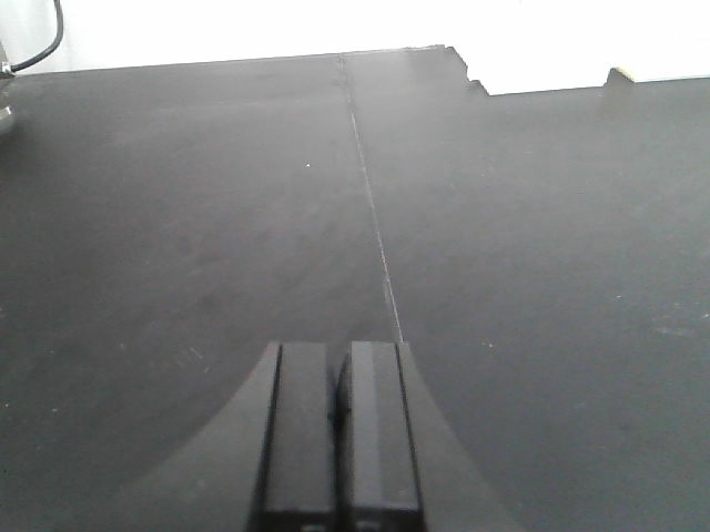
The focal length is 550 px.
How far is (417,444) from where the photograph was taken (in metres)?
0.082

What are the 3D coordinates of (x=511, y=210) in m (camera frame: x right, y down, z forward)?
(0.129, -0.024, 0.418)

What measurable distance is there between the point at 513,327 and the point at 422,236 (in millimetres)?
104

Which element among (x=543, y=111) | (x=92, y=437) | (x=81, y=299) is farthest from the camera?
(x=543, y=111)

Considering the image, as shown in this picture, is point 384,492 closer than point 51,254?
Yes

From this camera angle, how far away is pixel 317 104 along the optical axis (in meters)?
0.628

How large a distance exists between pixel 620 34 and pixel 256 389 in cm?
64.7

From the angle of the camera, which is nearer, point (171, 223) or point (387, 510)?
point (387, 510)

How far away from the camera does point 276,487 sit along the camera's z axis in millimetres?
76

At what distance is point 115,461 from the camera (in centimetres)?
25.5

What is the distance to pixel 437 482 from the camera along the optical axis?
7.4 centimetres

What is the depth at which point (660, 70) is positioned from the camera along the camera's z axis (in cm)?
61.3

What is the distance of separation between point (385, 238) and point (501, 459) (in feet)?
0.605

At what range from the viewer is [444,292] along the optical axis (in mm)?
344

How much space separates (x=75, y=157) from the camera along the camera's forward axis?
54.0cm

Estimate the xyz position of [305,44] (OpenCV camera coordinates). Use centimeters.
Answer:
(-5.1, -27.3, 76.3)

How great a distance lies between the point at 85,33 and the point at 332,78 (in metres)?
0.333

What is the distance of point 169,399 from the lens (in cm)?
28.6

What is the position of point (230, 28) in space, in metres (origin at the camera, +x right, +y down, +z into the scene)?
(-0.151, -0.287, 0.741)

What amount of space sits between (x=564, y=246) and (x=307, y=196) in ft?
0.658

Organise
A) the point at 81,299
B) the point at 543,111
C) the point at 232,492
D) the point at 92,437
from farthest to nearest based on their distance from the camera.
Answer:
the point at 543,111
the point at 81,299
the point at 92,437
the point at 232,492

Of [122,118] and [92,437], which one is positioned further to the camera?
[122,118]

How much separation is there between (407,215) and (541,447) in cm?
20.9
